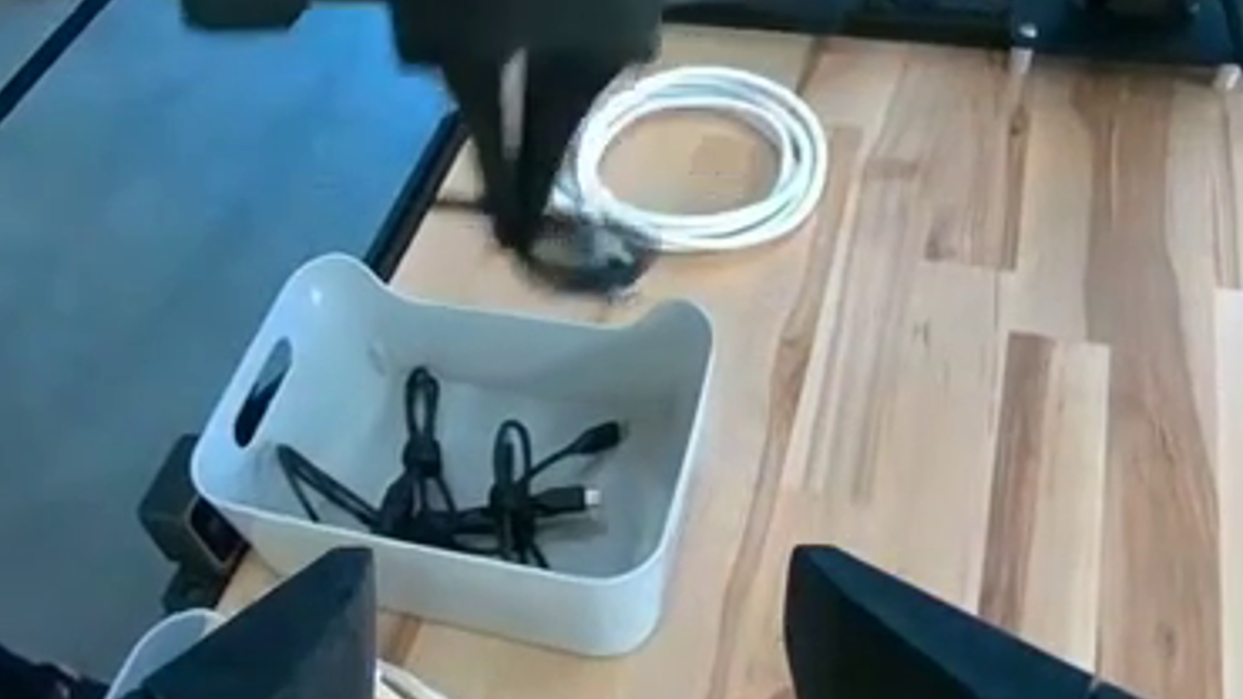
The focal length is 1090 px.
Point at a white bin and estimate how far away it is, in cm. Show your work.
Pixel: (566, 378)
Endpoints: (230, 387), (682, 489)
Apparent span = sqrt((682 - 230)^2 + (489 - 387)^2) = 463 px
True span ≈ 20.5 cm
Depth = focal length * true span / apparent span = 1090 * 20.5 / 463 = 48.3 cm
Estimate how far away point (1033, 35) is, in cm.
62.6
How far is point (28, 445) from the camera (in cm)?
171.0
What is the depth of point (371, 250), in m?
0.63
